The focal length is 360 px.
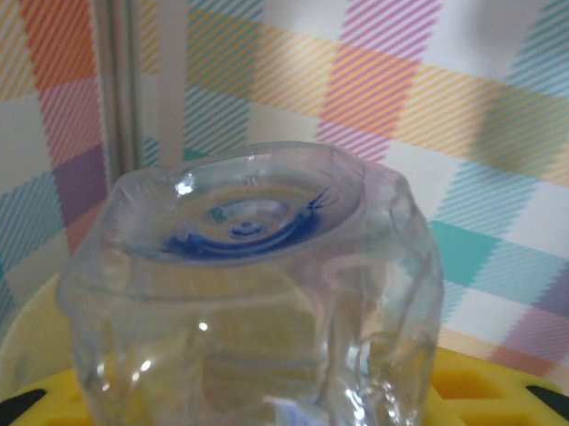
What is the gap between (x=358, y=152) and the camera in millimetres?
442

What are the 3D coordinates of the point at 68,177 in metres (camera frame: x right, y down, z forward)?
(-0.261, -0.043, 0.427)

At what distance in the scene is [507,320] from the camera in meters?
0.515

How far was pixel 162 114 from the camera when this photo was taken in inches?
18.85

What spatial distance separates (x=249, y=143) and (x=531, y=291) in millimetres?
426

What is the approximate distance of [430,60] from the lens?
0.373 meters

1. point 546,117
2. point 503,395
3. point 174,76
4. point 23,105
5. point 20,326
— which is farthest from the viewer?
point 174,76

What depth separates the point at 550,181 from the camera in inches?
15.92

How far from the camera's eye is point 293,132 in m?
0.448

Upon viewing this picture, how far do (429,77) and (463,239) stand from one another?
0.214 m

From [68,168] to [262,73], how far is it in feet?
0.844

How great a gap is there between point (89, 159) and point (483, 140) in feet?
1.561

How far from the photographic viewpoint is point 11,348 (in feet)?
0.847

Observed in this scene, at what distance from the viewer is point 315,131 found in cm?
44.1

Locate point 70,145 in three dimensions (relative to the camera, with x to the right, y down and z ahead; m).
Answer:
(-0.250, -0.079, 0.415)

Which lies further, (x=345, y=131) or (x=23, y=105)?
(x=345, y=131)

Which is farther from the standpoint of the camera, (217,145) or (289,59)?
(217,145)

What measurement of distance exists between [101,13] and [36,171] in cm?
18.7

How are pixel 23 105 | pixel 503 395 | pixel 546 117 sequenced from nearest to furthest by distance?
1. pixel 503 395
2. pixel 23 105
3. pixel 546 117

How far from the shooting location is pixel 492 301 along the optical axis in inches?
19.83

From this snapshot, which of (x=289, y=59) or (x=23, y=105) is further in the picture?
(x=289, y=59)

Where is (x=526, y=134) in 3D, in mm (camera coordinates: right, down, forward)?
(261, -85, 386)

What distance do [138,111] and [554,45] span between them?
47.0cm
